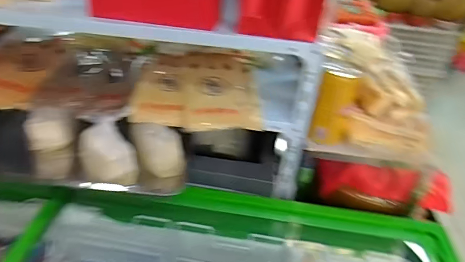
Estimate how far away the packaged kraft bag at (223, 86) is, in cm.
94.9
